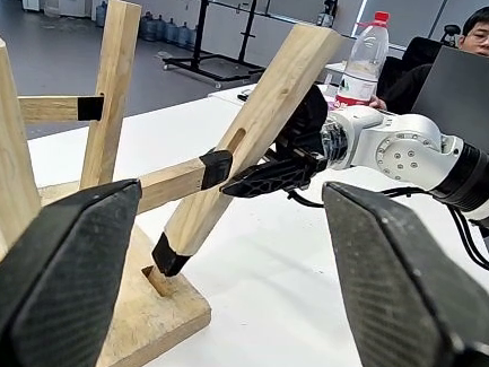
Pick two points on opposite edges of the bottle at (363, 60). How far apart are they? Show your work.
Actual size ~ 8.1 cm
Edge pixels: (350, 56), (381, 67)
Size in pixels = sqrt((381 - 350)**2 + (67 - 56)**2) = 33 px
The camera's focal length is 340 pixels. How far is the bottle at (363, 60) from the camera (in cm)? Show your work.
Depth = focal length * actual size / size in pixels = 340 * 8.1 / 33 = 83.5 cm
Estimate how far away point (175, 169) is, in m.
0.22
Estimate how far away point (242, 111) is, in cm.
25.6
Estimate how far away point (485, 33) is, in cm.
121.6
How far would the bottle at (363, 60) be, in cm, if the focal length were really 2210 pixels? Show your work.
Depth = focal length * actual size / size in pixels = 2210 * 8.1 / 33 = 542.5 cm
